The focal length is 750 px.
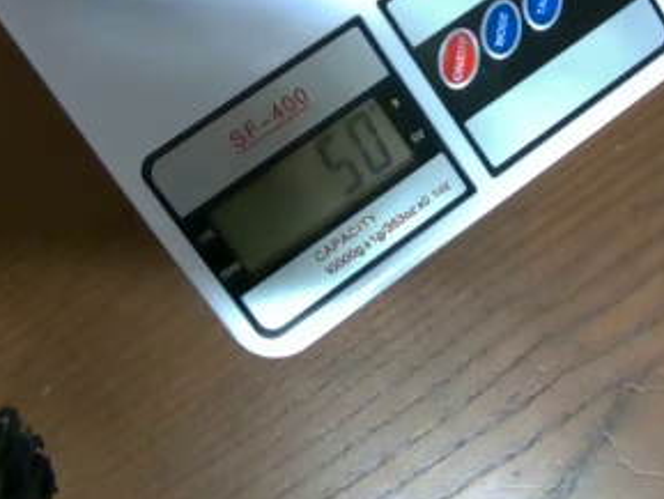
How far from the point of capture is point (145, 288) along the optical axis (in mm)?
206

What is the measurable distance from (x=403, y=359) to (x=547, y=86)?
0.086m

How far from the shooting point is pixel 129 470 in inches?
8.04

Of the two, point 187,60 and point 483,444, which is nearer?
point 187,60

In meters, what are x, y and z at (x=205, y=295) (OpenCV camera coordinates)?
(-0.031, 0.011, 0.190)

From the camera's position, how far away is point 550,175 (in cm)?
21.3

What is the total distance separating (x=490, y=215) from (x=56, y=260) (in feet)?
0.390

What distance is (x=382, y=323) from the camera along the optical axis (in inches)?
8.25

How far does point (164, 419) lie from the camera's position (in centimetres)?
20.5

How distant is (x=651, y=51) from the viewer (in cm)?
20.4

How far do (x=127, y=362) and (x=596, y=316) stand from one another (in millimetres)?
131

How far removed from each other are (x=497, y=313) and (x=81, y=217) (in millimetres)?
117

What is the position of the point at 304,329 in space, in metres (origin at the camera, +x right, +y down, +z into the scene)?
(-0.007, 0.020, 0.195)

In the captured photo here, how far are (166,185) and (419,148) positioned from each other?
65 mm

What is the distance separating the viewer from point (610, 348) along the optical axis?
213 millimetres

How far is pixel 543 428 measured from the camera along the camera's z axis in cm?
21.1

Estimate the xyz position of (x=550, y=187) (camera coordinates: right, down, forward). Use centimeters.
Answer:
(6.4, -1.8, 21.3)

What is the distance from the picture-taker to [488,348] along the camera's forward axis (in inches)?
8.30

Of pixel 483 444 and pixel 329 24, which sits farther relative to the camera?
pixel 483 444
